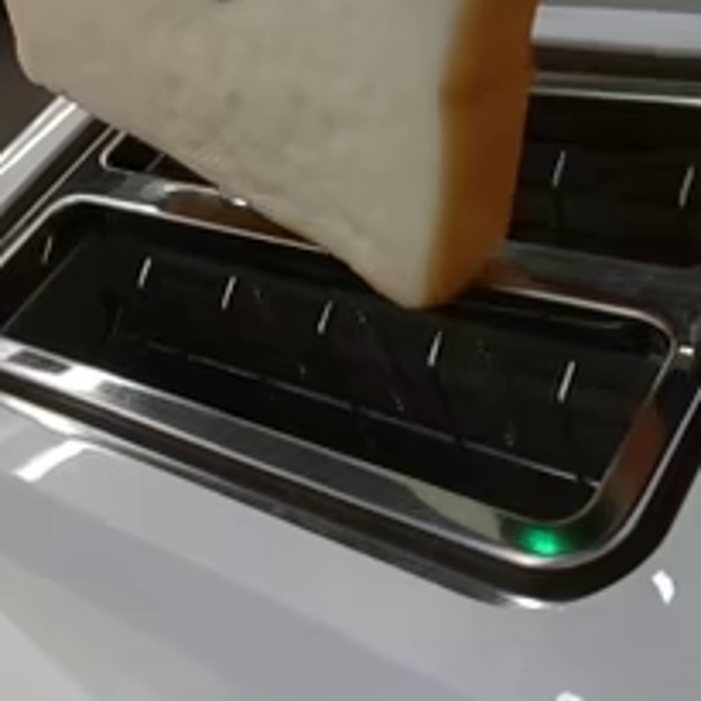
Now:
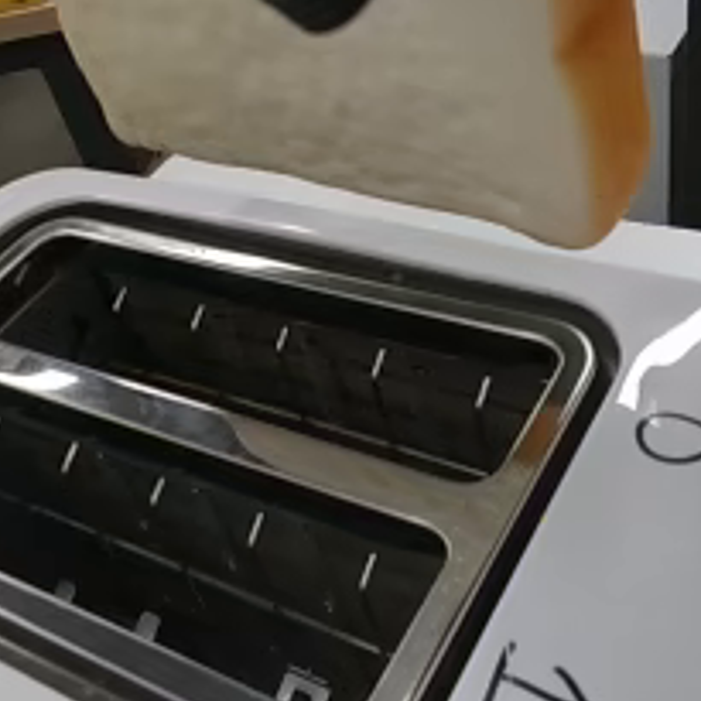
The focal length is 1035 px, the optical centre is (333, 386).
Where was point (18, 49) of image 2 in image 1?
out of view
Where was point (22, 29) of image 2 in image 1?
out of view
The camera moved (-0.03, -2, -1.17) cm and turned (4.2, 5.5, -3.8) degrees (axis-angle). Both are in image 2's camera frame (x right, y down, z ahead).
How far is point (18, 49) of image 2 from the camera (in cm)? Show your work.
Same point in image 1: out of view, so can't triangulate
Depth ≈ 100.1 cm
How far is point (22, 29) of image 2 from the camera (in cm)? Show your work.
Same point in image 1: out of view, so can't triangulate
Depth ≈ 97.9 cm
